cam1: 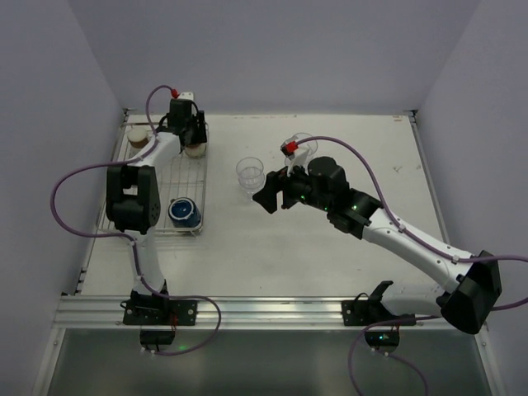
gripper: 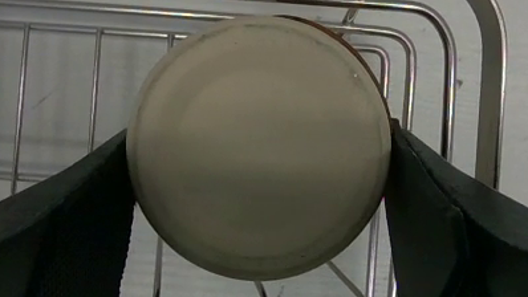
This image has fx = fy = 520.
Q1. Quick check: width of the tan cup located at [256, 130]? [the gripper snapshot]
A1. My estimate is 6.2 cm.

